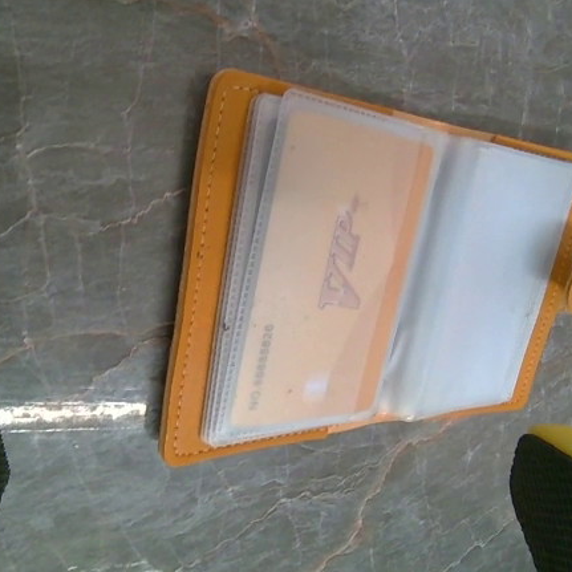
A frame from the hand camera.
If we only count the gripper's forward direction, how far is the card holder at x=343, y=366 from the fingertips?
A) 8.4 in
B) 2.3 in
C) 1.2 in
D) 4.4 in
B
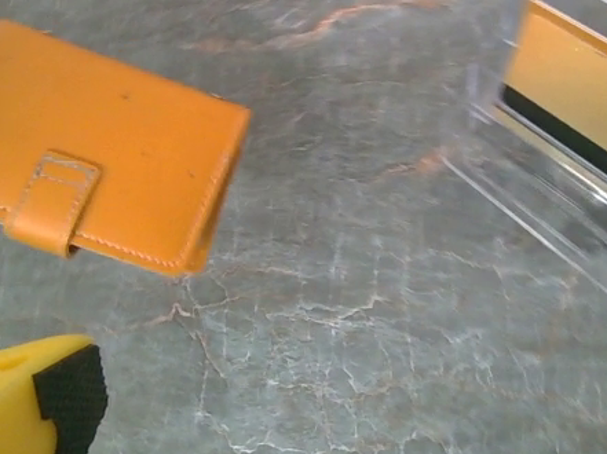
If we only count the gripper's forward direction, how far is the orange card holder at x=87, y=152 from the fingertips?
A) 2.5 in
B) 4.3 in
C) 7.5 in
D) 13.0 in
B
